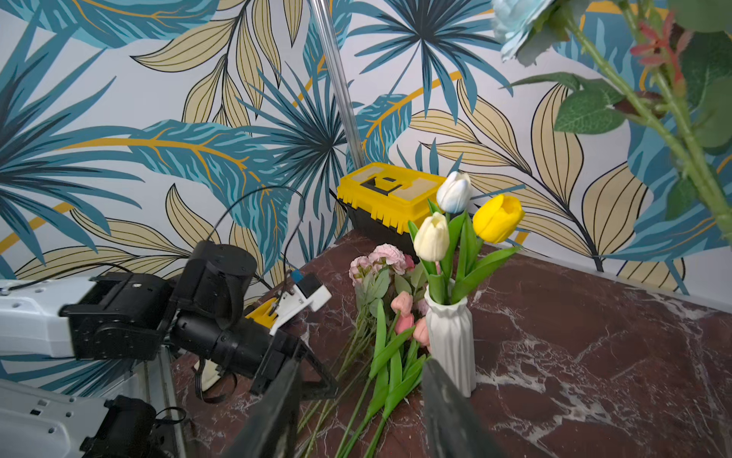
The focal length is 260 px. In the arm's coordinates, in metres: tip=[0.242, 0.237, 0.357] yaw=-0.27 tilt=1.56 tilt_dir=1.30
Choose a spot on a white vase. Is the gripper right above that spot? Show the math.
White vase: at (449, 342)
Spot straight below the gripper: below the picture
Gap right in the picture ≈ 0.067 m
Gap up in the picture ≈ 0.172 m
Picture right, in the arm's axes = (cos(yaw), sin(yaw)) = (cos(-0.27), sin(-0.27)) = (0.964, -0.267)
Picture up, in the arm's axes = (-sin(yaw), cos(yaw)) = (0.267, 0.964)
Move = gap right × picture right + gap up × picture up = 0.067 × (0.964, -0.267) + 0.172 × (0.267, 0.964) = (0.111, 0.148) m
New position = tip + move = (0.242, 0.237) + (0.111, 0.148) = (0.353, 0.385) m
Distance to move = √(0.111² + 0.148²) = 0.185 m
Lined up (within 0.02 m)? 0.185 ≥ 0.02, so no
